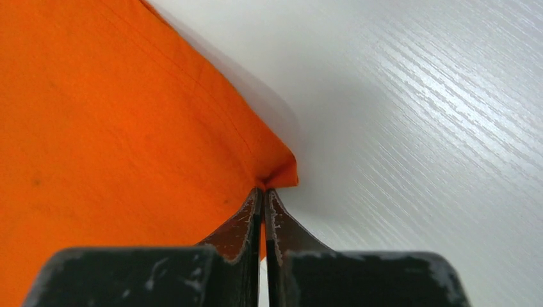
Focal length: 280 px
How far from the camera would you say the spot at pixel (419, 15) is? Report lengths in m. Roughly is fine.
0.12 m
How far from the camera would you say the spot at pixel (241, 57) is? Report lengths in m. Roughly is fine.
0.14 m
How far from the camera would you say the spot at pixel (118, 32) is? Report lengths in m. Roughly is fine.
0.16 m
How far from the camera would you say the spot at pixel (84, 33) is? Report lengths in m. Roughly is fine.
0.17 m
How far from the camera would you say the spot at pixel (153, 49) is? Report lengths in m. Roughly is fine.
0.16 m
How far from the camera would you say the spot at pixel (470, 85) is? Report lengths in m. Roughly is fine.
0.11 m
